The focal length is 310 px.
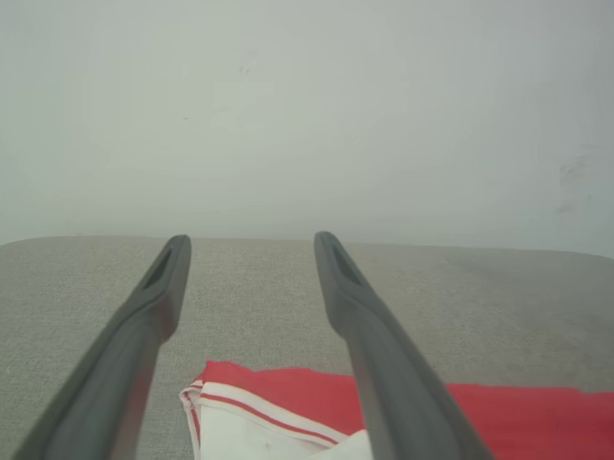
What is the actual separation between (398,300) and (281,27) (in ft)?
1.59

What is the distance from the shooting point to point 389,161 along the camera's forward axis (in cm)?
67.2

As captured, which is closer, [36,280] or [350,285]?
[350,285]

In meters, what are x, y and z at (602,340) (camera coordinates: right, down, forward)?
(0.334, 0.125, 0.383)

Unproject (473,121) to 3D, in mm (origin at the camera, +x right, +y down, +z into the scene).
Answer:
(333, -219, 661)

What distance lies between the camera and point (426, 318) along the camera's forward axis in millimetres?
375

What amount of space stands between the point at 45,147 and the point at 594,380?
88.5cm

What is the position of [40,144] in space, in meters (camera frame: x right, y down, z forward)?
(-0.526, -0.169, 0.547)

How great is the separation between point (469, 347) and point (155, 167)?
0.59 m

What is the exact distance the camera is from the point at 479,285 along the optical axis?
1.490ft

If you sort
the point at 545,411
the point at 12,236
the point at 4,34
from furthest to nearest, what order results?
the point at 12,236 → the point at 4,34 → the point at 545,411

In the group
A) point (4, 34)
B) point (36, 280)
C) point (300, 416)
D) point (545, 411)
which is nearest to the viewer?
point (300, 416)

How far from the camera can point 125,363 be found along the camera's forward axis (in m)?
0.06

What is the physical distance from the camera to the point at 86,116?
53.8cm

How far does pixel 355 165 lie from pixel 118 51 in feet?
1.62

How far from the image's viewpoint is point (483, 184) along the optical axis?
0.73 metres

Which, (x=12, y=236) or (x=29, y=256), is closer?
(x=29, y=256)

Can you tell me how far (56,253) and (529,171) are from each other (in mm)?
923

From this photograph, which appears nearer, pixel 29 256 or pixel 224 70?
pixel 29 256

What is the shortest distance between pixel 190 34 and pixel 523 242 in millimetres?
865

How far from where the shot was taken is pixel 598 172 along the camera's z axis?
2.494 feet

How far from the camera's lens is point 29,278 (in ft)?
1.16

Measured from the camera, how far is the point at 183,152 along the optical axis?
59.6 centimetres
